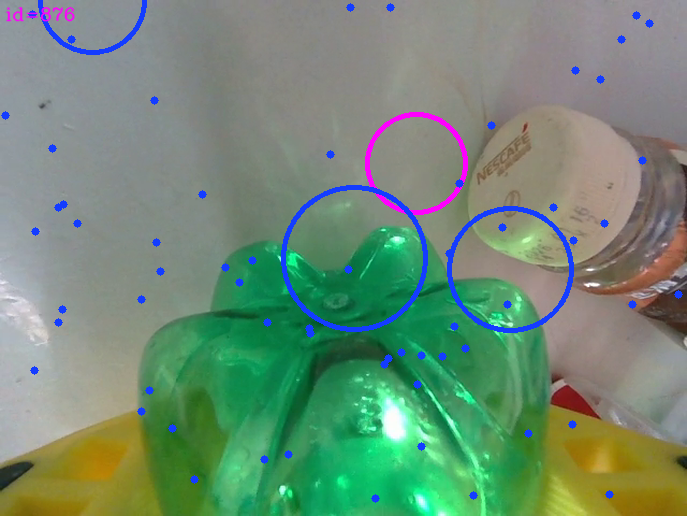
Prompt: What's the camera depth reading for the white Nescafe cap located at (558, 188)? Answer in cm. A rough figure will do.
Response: 8

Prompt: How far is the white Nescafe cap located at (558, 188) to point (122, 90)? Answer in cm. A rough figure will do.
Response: 8

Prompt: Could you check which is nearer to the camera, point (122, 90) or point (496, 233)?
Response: point (122, 90)

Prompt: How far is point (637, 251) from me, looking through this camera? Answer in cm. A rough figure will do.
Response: 8

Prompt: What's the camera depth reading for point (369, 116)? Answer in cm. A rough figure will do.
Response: 9

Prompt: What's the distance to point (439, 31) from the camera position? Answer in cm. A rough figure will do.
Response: 9

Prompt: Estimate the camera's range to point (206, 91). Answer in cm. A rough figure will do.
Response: 7

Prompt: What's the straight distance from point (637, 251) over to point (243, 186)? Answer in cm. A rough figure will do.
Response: 8

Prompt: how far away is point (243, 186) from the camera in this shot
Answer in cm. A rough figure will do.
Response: 8

